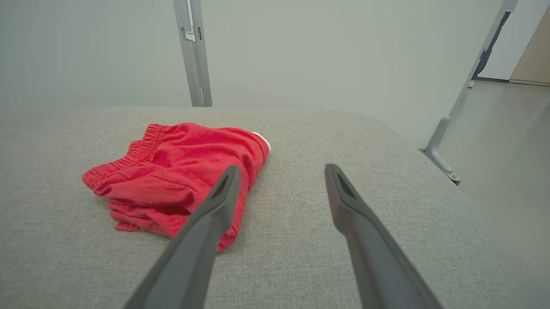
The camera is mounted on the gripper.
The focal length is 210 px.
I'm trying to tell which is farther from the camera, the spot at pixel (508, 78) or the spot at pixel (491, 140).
the spot at pixel (508, 78)
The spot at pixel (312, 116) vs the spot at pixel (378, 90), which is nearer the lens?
the spot at pixel (312, 116)
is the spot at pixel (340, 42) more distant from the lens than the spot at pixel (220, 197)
yep
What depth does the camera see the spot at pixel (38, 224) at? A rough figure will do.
200 mm
